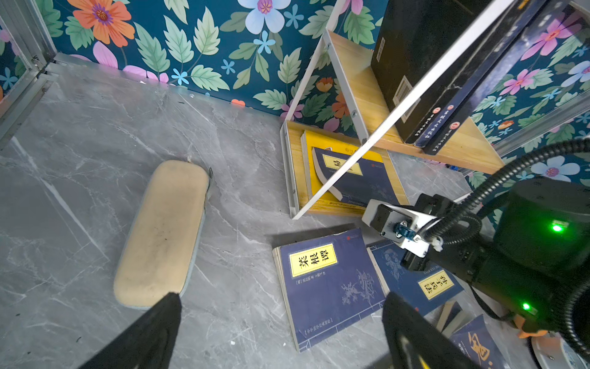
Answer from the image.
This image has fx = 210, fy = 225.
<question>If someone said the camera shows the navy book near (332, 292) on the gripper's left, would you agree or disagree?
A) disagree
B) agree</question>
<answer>A</answer>
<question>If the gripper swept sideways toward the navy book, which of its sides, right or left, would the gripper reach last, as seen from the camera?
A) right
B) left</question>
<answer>A</answer>
